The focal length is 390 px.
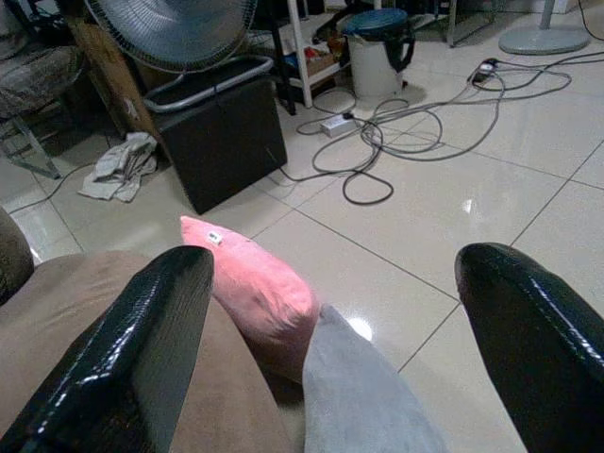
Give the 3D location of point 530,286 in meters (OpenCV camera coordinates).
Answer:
(0.043, 0.012, 0.074)

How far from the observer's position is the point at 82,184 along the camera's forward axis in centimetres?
143.0

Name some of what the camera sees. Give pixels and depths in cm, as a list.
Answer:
- grey pillow (363, 401): 34.1 cm
- pink pillow (260, 288): 48.2 cm

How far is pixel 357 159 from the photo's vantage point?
124.9 cm

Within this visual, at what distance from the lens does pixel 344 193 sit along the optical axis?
1.127 m

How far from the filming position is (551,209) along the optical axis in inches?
37.52

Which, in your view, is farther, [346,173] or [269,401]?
[346,173]

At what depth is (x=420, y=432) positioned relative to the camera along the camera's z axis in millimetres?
334

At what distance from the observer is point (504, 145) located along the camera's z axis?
1176 millimetres

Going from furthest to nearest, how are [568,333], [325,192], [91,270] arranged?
[325,192] → [91,270] → [568,333]

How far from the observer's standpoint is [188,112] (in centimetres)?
102.5

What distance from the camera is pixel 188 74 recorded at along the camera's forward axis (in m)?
1.153

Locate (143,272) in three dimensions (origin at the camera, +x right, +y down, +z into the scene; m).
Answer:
(-0.035, 0.010, 0.083)

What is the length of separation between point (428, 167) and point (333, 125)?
39.6 centimetres

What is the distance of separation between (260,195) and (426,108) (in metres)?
0.722

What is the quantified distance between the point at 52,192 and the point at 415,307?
1.355 m

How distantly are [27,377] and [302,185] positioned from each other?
90.0 cm

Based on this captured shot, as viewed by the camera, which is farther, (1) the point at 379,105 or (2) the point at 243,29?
(1) the point at 379,105
